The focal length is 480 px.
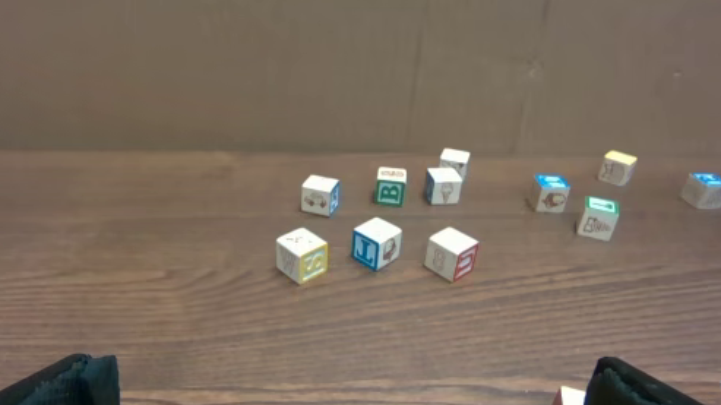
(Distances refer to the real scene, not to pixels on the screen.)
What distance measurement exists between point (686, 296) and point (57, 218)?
0.569 m

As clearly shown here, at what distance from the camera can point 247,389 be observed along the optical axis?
28.6 cm

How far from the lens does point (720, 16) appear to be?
604 mm

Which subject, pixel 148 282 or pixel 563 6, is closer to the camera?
pixel 148 282

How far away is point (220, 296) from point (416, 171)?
309mm

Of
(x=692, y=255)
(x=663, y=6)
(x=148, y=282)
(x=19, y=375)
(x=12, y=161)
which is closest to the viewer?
(x=19, y=375)

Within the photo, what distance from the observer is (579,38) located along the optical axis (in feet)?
1.964

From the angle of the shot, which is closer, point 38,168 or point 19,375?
point 19,375

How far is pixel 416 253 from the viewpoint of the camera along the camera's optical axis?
43.3cm

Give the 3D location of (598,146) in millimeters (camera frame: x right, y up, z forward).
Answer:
(327, 76, 672)

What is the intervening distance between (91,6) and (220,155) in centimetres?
22.1

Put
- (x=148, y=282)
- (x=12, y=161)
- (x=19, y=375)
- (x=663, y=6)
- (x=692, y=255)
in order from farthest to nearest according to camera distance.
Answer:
1. (x=663, y=6)
2. (x=12, y=161)
3. (x=692, y=255)
4. (x=148, y=282)
5. (x=19, y=375)

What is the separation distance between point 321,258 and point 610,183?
0.401 meters

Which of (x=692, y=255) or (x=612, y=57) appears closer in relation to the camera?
(x=692, y=255)

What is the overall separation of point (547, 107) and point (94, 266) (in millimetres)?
559

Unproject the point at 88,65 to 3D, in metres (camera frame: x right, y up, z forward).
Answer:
(-0.331, 0.167, 0.561)

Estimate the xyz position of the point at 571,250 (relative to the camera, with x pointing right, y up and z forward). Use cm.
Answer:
(19.6, -4.6, 45.4)

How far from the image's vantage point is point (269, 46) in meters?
0.568

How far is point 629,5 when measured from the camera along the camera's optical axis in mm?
585

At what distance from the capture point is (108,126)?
1.964ft

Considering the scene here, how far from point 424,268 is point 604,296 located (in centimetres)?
14.8

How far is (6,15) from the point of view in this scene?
52.9 centimetres

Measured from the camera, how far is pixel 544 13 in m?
0.580
